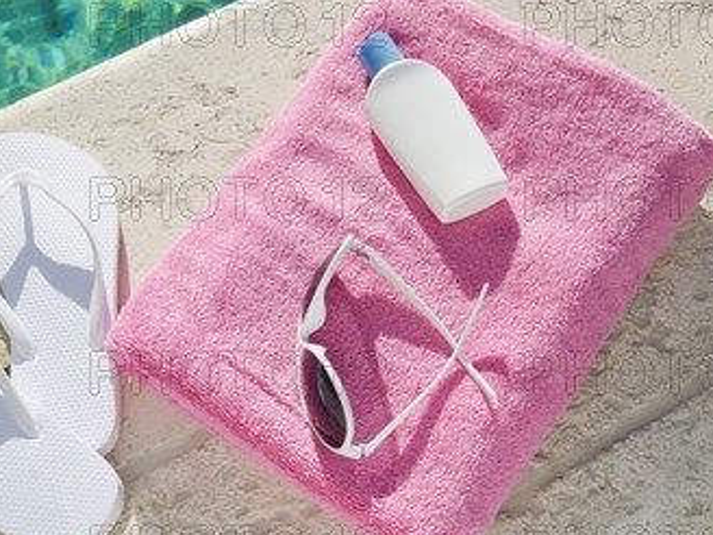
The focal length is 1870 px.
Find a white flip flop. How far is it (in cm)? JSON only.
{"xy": [51, 275], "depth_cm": 147.6}
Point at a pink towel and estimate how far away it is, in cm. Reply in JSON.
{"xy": [370, 333], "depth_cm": 136.5}
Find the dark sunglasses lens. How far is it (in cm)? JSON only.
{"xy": [322, 403], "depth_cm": 132.3}
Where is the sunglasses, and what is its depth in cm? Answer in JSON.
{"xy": [327, 377], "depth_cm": 132.3}
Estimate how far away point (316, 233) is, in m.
1.391
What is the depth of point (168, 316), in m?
1.370
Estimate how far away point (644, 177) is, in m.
1.373
